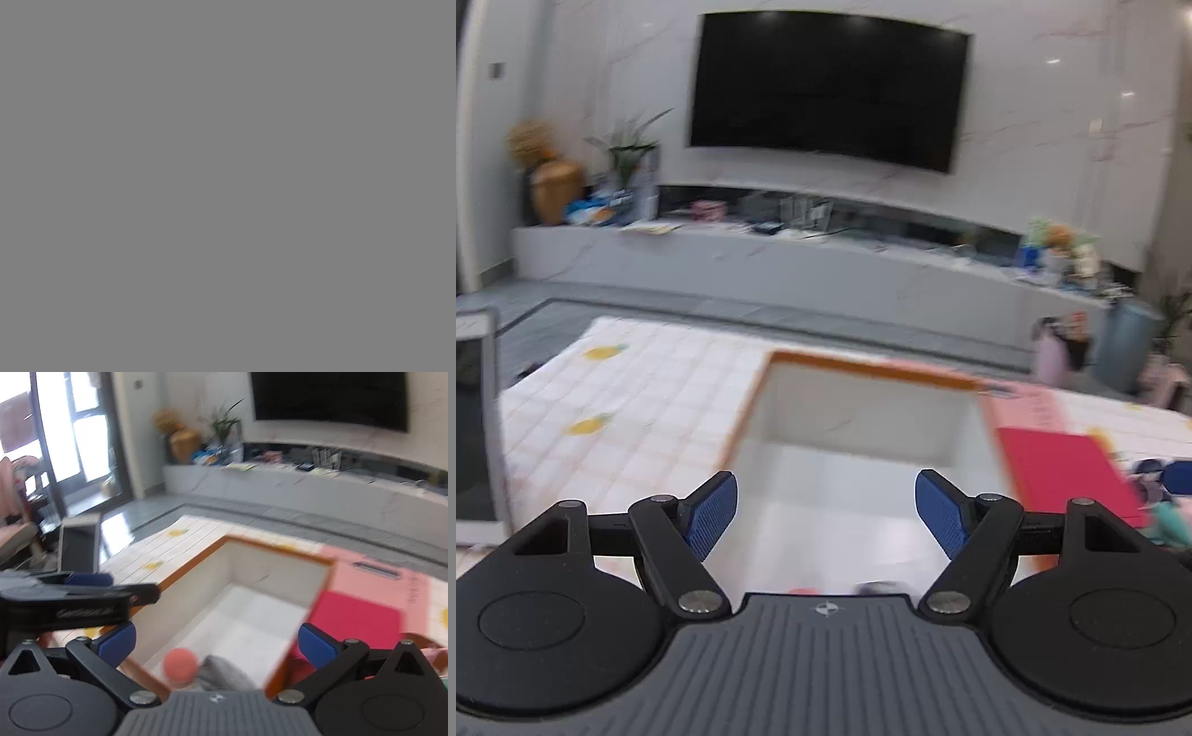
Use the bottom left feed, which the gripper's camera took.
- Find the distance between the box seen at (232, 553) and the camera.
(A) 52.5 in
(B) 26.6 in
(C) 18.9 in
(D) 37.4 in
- (C) 18.9 in
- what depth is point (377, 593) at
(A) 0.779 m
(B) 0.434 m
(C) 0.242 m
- (B) 0.434 m
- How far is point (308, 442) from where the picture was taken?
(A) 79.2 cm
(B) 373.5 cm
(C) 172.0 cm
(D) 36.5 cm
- (C) 172.0 cm
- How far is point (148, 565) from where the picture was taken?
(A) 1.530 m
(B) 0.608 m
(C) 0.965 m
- (B) 0.608 m
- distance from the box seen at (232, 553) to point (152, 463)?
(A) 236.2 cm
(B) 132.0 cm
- (A) 236.2 cm
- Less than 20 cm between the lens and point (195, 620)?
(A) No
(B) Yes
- (A) No
